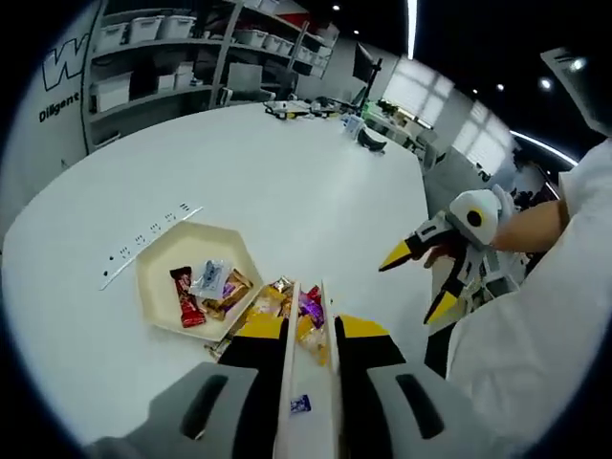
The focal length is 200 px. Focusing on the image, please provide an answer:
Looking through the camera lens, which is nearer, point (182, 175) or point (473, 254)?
point (473, 254)

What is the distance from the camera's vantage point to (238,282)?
29.3cm

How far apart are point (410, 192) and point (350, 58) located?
4.595 m

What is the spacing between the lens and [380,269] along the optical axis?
0.792ft

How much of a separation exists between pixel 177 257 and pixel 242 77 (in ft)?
8.086

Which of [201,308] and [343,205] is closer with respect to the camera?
[201,308]

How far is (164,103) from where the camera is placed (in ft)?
5.249

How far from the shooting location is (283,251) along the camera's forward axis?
38.6 cm

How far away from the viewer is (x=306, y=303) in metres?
0.309

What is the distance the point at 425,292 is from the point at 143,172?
0.812 metres

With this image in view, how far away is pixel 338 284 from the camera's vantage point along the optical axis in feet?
1.222

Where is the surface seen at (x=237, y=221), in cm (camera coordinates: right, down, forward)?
(-15.1, -1.6, 40.3)

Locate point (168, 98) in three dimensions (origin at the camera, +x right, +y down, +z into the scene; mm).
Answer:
(-1710, -1574, 1604)

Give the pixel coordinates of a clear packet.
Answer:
[210, 278]

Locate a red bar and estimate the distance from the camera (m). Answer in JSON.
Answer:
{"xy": [184, 296], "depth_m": 0.244}

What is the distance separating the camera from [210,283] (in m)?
0.275

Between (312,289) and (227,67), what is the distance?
8.604 feet

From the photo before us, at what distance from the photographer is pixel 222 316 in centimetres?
25.5

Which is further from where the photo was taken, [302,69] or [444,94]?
[444,94]
